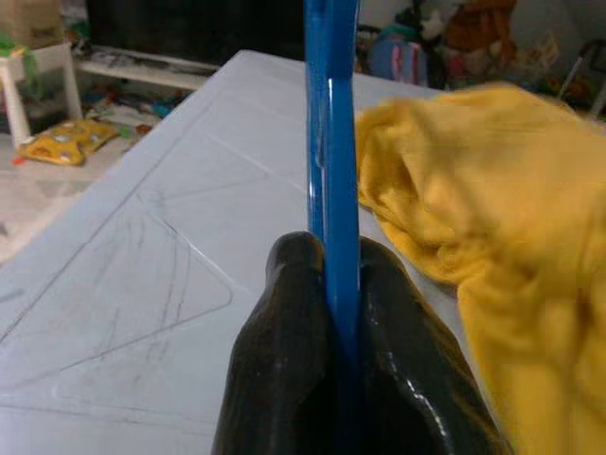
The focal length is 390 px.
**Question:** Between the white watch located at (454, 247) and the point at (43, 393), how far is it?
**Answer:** no white watch in view

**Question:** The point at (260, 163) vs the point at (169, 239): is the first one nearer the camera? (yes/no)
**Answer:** no

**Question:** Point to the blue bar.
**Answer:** (331, 171)

